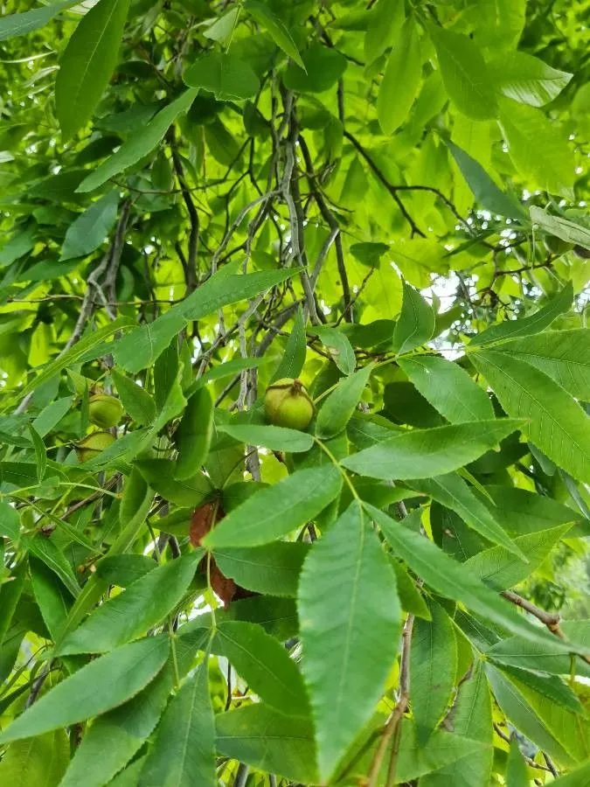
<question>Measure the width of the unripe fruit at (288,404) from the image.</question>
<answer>32 mm</answer>
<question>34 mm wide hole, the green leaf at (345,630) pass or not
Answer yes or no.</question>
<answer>No</answer>
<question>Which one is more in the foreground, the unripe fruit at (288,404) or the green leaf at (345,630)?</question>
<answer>The green leaf</answer>
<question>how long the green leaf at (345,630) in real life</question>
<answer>130 mm</answer>
